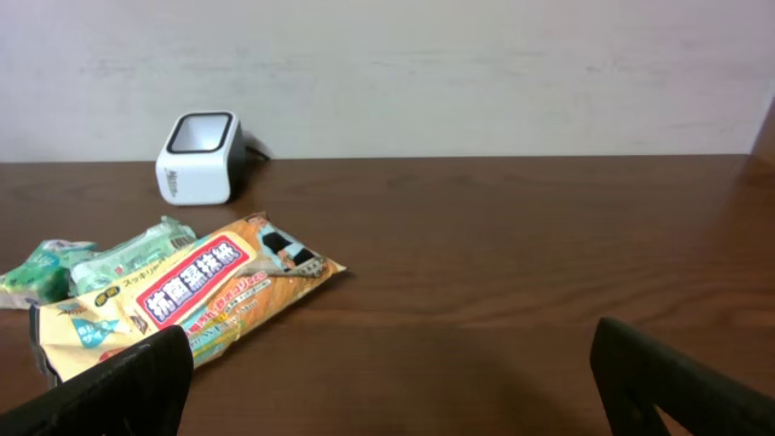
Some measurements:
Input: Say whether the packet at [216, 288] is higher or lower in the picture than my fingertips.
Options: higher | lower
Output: higher
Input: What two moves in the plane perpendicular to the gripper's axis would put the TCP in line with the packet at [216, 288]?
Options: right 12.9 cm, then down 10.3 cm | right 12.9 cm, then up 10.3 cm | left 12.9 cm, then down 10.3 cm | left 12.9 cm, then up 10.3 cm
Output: left 12.9 cm, then down 10.3 cm
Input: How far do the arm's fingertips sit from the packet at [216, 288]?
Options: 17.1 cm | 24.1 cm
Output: 24.1 cm
